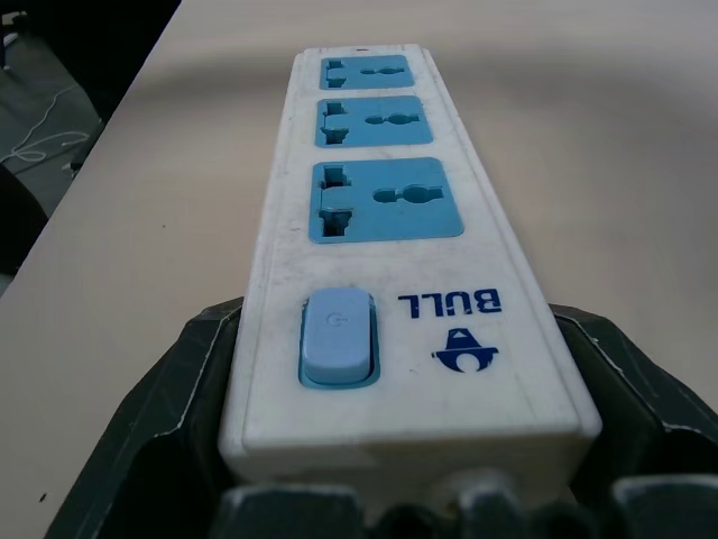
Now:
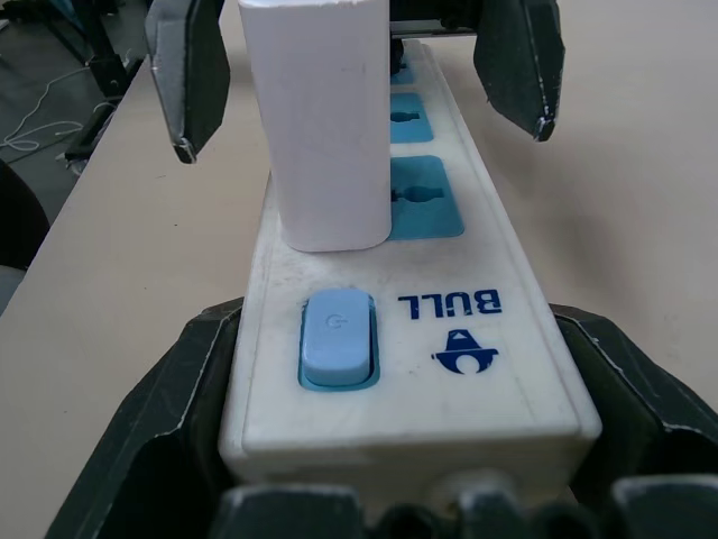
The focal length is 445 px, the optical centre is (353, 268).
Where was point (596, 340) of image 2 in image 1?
on the gripper
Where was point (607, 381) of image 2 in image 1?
on the gripper
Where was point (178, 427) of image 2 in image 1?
on the gripper
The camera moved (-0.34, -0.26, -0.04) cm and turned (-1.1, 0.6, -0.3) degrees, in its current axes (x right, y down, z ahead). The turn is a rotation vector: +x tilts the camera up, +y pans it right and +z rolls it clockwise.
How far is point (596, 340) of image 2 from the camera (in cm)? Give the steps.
Same point in image 1: it moves with the camera, so can't triangulate
Depth by eye ≈ 7.2 cm
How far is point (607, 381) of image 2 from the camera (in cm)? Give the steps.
Same point in image 1: it moves with the camera, so can't triangulate
Depth by eye ≈ 6.7 cm
